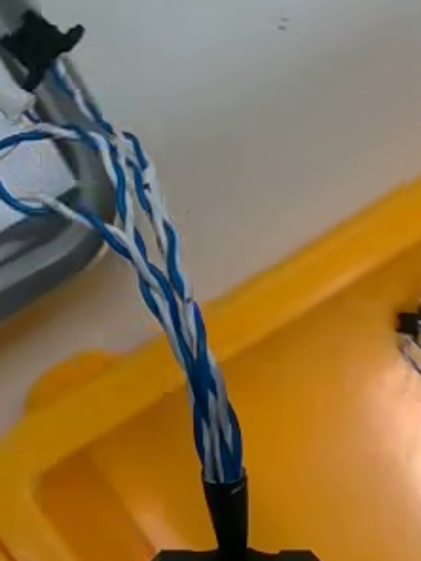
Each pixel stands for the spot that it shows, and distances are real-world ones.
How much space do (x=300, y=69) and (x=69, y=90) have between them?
9.3cm

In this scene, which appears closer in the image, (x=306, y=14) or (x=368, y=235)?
(x=368, y=235)

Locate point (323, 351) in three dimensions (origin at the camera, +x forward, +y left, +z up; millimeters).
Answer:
(309, -46, -29)

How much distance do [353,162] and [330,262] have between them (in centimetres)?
7.8

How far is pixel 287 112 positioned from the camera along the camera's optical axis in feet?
0.945

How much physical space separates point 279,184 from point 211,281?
0.047 meters

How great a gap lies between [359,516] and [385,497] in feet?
0.046

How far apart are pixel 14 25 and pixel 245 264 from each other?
0.409ft

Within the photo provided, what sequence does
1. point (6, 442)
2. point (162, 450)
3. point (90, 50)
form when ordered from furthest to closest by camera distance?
point (162, 450), point (90, 50), point (6, 442)

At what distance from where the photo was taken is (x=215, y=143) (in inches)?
11.29

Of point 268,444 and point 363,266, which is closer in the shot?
point 363,266

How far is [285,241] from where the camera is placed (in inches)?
11.80

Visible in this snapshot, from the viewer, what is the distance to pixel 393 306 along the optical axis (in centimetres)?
30.8

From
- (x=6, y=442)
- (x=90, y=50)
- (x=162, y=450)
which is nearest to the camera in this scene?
(x=6, y=442)

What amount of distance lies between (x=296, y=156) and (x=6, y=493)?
0.159m

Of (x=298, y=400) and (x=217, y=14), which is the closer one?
(x=217, y=14)

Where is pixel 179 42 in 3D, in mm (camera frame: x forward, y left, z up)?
(277, 12, 90)

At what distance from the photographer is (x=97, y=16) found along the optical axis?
0.270 m

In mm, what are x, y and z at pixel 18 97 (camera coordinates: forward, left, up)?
(268, 69, 66)

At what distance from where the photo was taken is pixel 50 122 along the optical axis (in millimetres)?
257

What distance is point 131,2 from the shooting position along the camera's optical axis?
10.67 inches

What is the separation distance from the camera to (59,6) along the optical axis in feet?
0.878

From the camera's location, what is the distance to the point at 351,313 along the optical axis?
0.307 meters
